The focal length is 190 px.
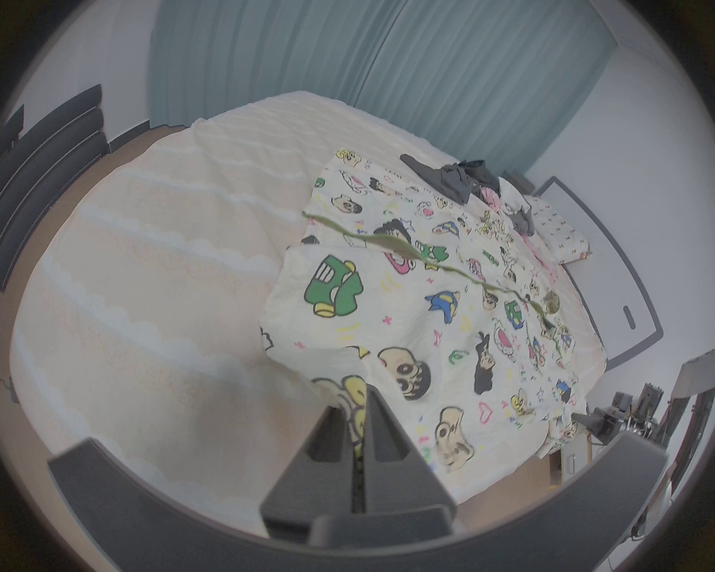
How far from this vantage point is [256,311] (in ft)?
0.40

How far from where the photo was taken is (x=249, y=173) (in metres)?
0.20

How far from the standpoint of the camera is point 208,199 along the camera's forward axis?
156mm

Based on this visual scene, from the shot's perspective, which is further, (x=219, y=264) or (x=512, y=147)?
(x=512, y=147)

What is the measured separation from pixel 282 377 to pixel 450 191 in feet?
1.70

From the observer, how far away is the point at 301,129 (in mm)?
351

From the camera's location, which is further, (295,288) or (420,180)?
(420,180)

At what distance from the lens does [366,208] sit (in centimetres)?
24.1

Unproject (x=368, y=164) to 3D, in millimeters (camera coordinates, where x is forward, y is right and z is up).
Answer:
(326, 23, 228)

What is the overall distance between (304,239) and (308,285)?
55 mm

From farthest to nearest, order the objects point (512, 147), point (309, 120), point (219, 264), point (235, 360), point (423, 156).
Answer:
point (512, 147) > point (423, 156) > point (309, 120) > point (219, 264) > point (235, 360)

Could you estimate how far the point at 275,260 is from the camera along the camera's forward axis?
150mm

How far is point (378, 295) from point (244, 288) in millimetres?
102

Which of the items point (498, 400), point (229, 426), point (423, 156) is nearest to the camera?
point (229, 426)

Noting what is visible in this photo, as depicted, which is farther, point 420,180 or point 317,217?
point 420,180

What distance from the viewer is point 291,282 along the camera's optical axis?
0.13m

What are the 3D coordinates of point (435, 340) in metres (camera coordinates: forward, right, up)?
(0.146, 0.064, -0.044)

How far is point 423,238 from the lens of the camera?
261 millimetres

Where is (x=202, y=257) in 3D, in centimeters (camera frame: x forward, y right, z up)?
(12.5, -12.0, 2.2)

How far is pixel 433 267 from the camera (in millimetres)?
215

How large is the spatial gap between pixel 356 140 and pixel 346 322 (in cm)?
50.2

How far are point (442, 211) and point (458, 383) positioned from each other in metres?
0.32

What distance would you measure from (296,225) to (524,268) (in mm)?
513
